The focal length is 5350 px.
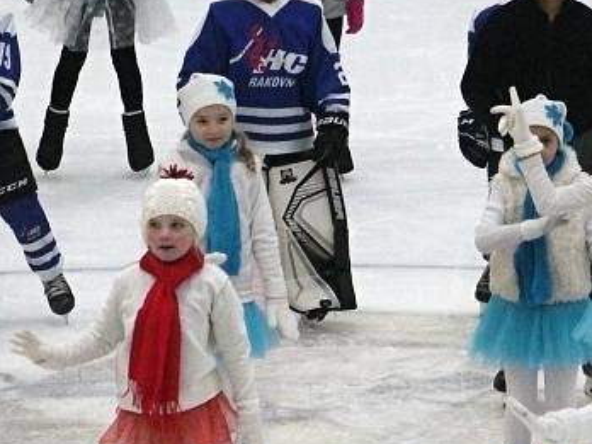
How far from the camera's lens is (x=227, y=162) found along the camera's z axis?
15383 mm

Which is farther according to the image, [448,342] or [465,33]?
[465,33]

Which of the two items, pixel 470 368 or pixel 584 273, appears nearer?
pixel 584 273

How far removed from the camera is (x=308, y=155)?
19.2 m

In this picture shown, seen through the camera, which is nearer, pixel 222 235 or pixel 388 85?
pixel 222 235

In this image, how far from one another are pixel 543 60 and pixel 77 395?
8.84ft

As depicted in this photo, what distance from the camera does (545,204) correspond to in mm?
14786

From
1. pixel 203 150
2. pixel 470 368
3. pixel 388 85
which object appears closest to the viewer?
pixel 203 150

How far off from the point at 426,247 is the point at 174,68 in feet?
23.7

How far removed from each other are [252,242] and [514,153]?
96 cm

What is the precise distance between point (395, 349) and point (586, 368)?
1.79 metres

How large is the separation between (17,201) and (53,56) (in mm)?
10397

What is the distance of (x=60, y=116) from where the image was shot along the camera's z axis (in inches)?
993

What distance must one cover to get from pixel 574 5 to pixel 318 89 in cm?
242

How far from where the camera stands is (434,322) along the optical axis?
20211 millimetres

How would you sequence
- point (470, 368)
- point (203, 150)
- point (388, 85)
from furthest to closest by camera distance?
point (388, 85) > point (470, 368) > point (203, 150)

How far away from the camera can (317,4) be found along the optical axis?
18833 mm

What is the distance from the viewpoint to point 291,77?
18740 millimetres

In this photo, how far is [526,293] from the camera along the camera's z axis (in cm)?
1517

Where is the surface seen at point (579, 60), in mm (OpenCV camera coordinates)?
(873, -498, 16472)

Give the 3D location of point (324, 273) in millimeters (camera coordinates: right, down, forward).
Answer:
(104, 189, 19798)

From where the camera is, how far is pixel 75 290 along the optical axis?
69.1ft

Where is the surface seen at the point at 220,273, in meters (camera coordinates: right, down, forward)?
(-0.19, 0.13, 13.37)
